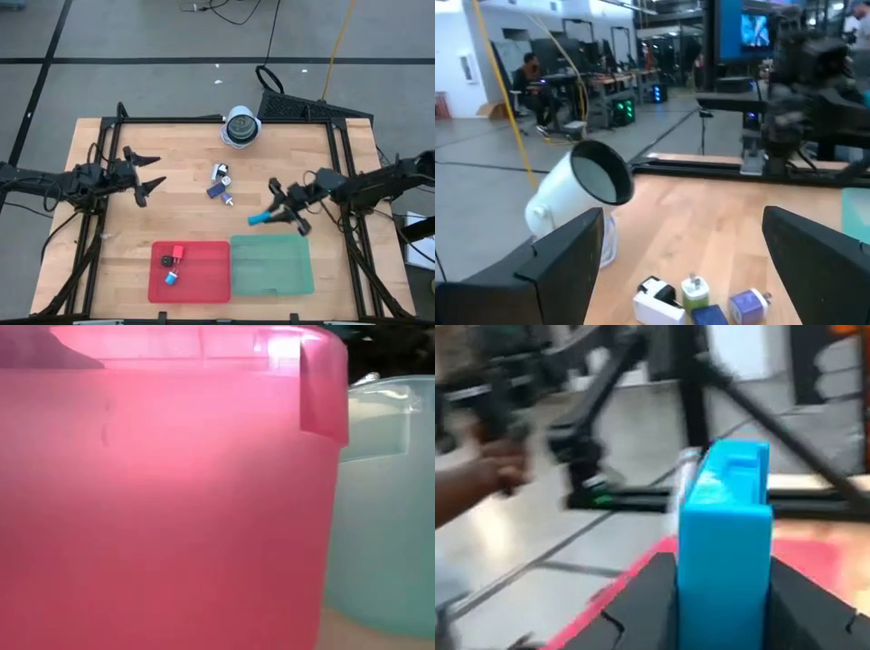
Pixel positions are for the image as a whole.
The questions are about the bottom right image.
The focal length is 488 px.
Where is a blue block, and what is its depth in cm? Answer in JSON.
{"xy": [724, 549], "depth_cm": 8.2}
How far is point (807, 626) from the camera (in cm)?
7.0
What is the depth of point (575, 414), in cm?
77.7
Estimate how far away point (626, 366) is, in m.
0.847
